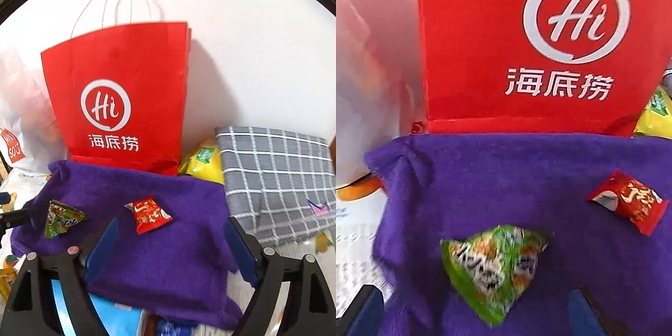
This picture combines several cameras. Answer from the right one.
Question: Seen from the camera, which is farther off, the purple cloth at [581, 184] or the green snack packet at [496, 269]?
Answer: The purple cloth.

Question: The green snack packet at [496, 269] — how wide is it in reality?
Answer: 0.059 m.

